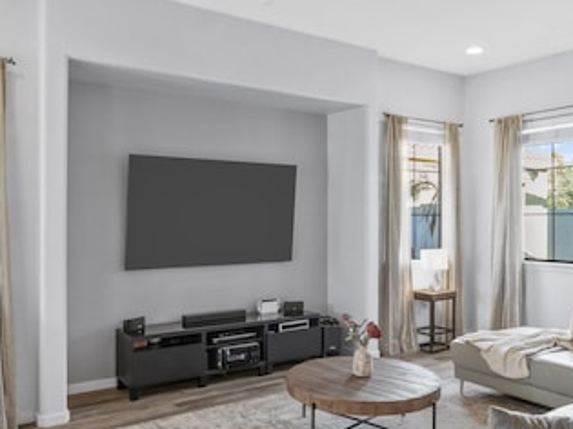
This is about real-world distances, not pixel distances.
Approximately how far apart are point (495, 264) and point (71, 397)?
4.39 meters

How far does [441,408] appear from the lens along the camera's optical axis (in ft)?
13.4

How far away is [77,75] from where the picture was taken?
172 inches

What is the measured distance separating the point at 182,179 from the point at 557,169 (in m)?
3.85

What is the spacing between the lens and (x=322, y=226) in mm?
5975

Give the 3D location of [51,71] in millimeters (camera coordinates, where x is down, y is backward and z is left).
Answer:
(-965, -3864, 1596)

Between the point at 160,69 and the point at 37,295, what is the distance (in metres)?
1.89

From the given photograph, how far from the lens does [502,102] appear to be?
6.23m

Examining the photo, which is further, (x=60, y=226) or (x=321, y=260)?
(x=321, y=260)

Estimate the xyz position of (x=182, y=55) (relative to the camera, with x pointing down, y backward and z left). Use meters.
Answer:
(-1.23, -4.41, 0.80)

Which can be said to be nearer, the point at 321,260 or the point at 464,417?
the point at 464,417

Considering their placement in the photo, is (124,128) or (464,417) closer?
(464,417)

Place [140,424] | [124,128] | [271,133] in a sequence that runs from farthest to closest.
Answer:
[271,133] > [124,128] > [140,424]

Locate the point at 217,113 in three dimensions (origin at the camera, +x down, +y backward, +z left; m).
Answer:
(-0.94, -5.31, 0.65)

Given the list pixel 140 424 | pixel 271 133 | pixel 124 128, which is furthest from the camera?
pixel 271 133

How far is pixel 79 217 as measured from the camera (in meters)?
4.60

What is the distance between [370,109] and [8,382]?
389cm

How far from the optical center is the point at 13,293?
12.6 feet

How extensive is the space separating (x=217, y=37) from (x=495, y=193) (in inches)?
135

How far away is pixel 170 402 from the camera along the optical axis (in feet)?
14.1

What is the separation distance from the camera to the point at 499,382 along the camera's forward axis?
4104 millimetres

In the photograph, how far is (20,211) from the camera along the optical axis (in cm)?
389

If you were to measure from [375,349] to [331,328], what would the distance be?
527 millimetres
